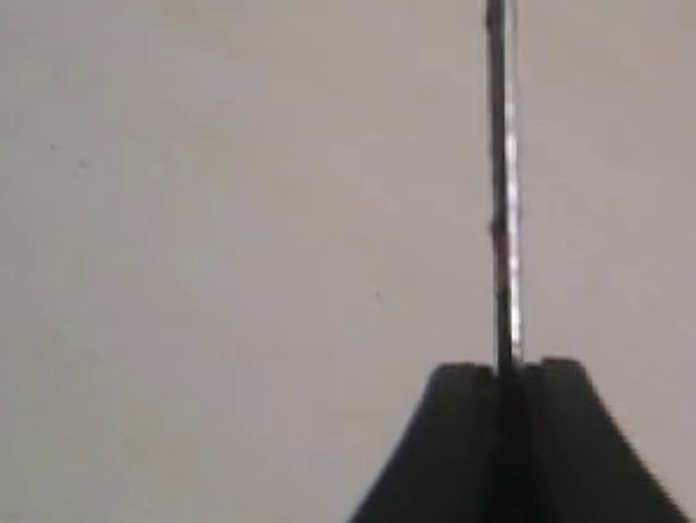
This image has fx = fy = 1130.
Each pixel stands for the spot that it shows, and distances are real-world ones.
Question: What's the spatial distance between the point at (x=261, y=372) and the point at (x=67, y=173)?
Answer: 2.9 inches

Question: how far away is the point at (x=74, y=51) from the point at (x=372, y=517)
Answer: 9.8 inches

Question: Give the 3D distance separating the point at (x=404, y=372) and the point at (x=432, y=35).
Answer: 4.1 inches

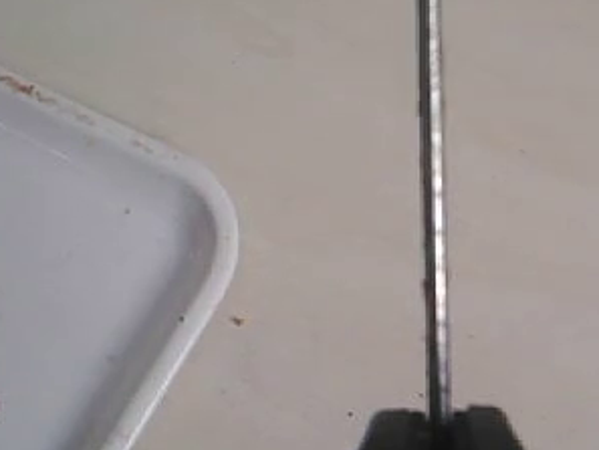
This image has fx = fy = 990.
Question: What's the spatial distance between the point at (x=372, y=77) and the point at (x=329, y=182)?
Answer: 1.5 inches

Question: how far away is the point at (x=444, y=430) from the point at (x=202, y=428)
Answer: 7.2 inches

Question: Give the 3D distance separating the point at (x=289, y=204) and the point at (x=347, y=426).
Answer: 2.7 inches

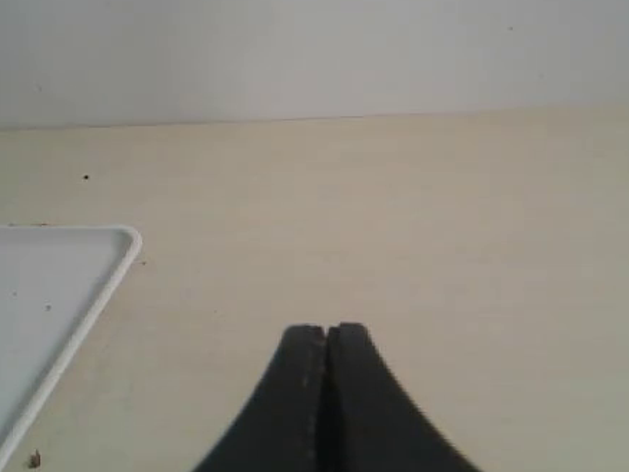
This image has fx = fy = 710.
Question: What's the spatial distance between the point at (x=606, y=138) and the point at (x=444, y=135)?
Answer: 5.3 inches

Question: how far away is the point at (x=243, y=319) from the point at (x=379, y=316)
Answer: 3.3 inches

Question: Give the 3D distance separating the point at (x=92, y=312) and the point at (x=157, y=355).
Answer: 2.1 inches

